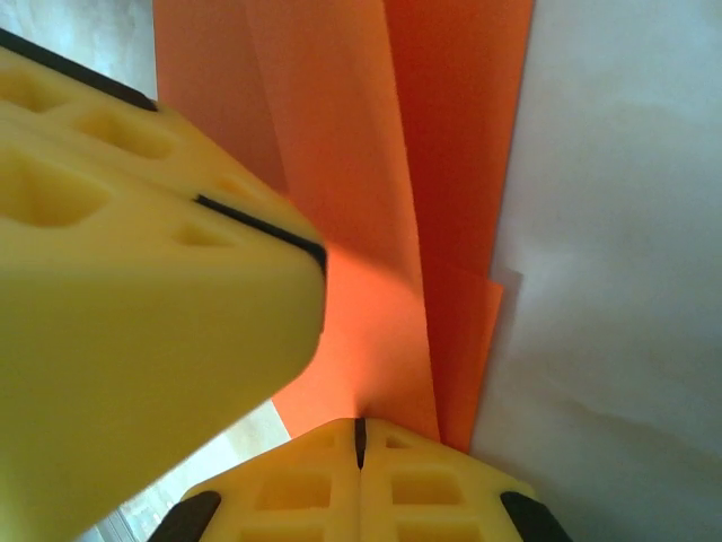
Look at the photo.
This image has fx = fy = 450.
Q1. Determine whether the spot at pixel x=175, y=483 is positioned at a distance of less than 3.4 in from the camera.
A1. Nope.

Q2. I want to know how far the spot at pixel x=472, y=225 is from the camera. In inches, please.
A2. 2.6 in.

Q3. What's the distance to the spot at pixel x=626, y=46 from the camera position, in inches?
A3. 1.9 in.

